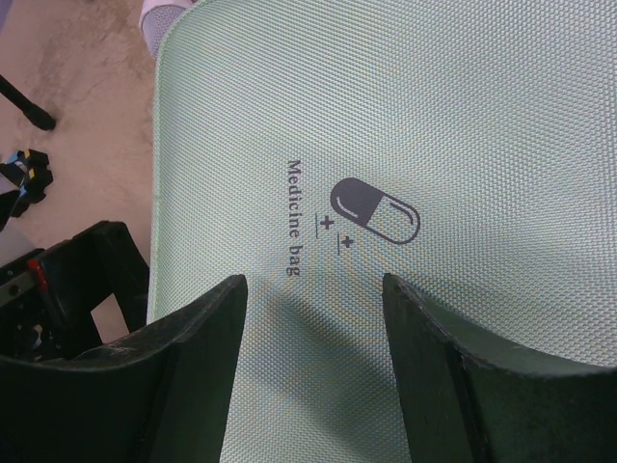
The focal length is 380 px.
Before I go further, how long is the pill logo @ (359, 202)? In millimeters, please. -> Maybe 40 mm.
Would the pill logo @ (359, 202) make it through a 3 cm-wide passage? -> yes
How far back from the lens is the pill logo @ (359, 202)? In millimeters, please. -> 157 mm, roughly.
